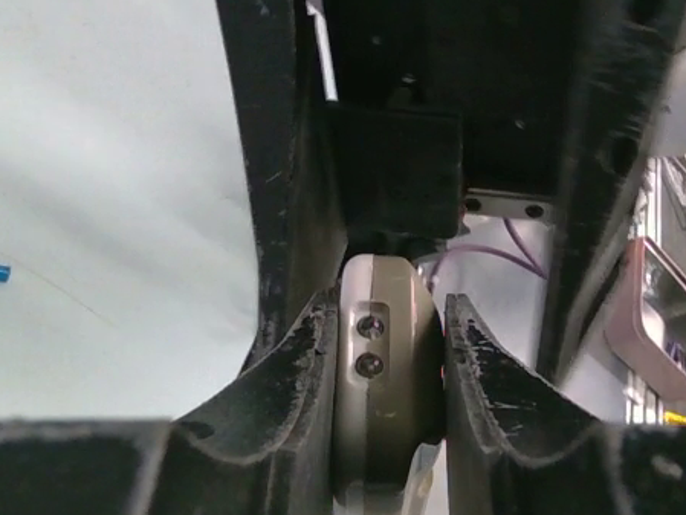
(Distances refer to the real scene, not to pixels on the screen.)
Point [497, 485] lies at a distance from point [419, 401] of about 6.2 cm.
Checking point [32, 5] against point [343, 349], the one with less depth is point [343, 349].
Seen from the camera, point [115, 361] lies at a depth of 47.4 cm.
